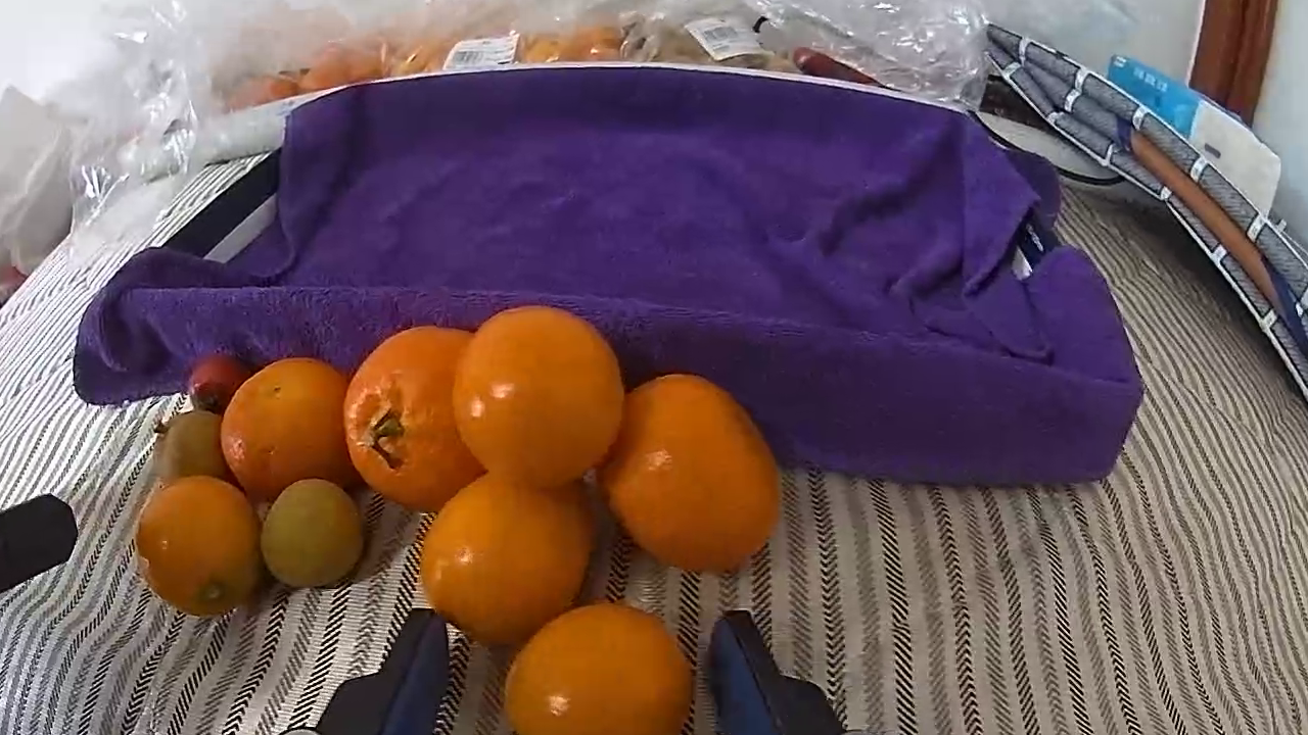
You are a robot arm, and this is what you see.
What distance is there between the purple towel seen at 808,246 and the large orange seen at 535,380? Round it.
0.13 m.
the large orange seen at 535,380, width
Round it.
0.03 m.
Which is the more faraway one, the large orange seen at 535,380 or the purple towel?
The purple towel.
